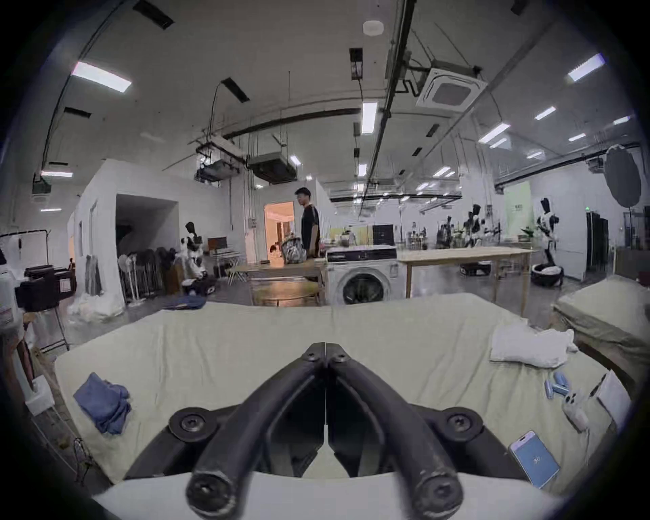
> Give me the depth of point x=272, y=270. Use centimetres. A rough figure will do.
174 centimetres
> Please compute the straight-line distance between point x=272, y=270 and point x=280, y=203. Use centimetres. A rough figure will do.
545 centimetres
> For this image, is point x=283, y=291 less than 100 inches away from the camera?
yes
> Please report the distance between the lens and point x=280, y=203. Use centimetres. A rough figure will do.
663 centimetres
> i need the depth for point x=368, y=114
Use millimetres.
3148 millimetres
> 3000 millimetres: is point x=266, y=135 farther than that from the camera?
yes
